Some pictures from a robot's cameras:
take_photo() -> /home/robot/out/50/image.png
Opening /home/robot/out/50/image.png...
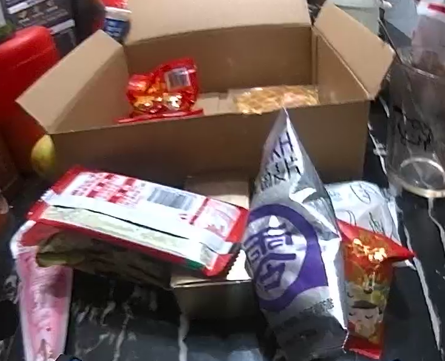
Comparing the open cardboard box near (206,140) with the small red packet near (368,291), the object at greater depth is the open cardboard box.
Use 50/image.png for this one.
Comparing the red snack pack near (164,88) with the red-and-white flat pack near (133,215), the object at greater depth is the red snack pack.
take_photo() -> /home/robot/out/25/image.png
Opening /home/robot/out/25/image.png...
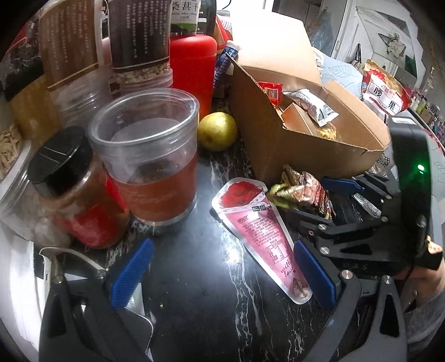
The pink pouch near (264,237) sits 164 mm from the camera.
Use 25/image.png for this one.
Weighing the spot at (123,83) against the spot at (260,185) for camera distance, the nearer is the spot at (123,83).
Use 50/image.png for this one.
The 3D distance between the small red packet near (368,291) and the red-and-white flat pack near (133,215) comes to 139 mm.
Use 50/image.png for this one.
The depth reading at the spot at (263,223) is 185 mm.
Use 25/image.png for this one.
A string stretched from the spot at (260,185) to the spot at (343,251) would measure 128 mm.
